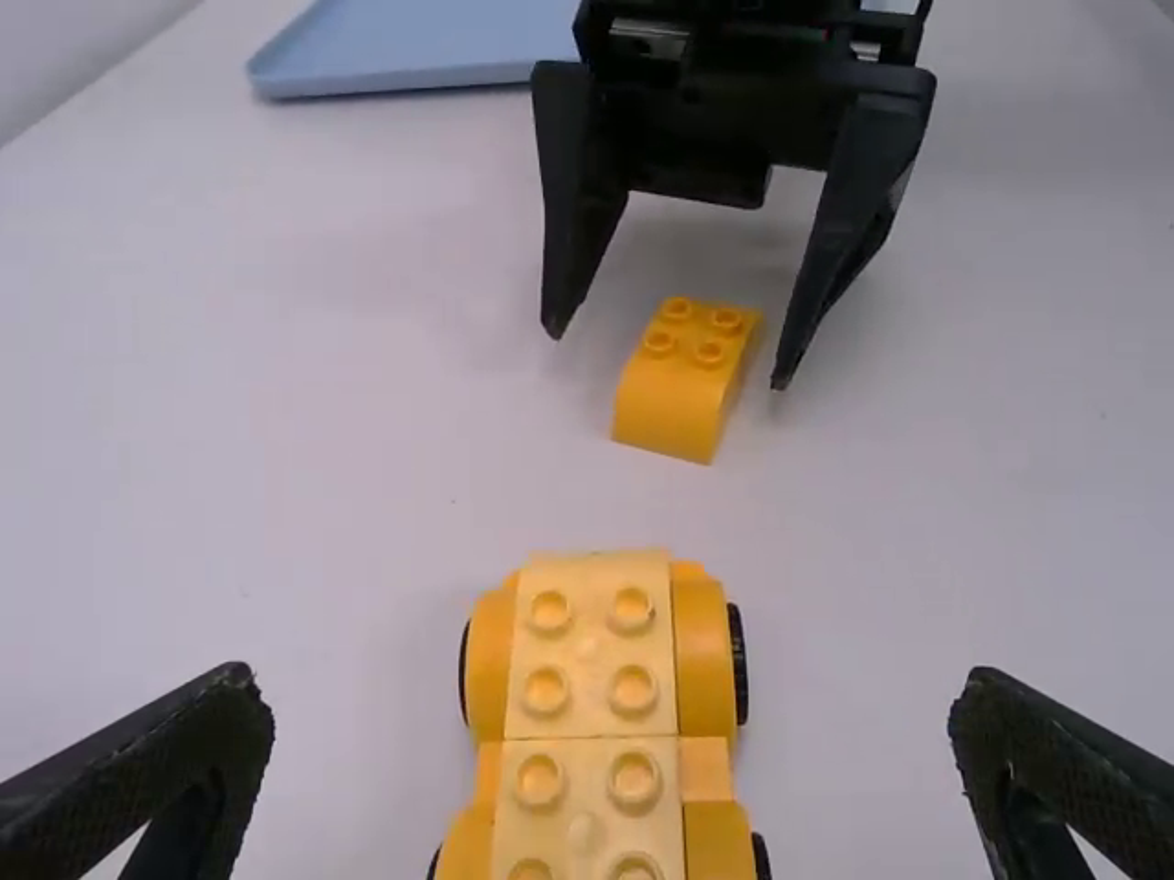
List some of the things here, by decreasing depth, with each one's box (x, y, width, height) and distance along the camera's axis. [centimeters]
1. blue plastic tray: [246, 0, 332, 99], 48.2 cm
2. orange toy brick: [613, 297, 148, 167], 21.2 cm
3. yellow toy car: [427, 552, 343, 328], 13.3 cm

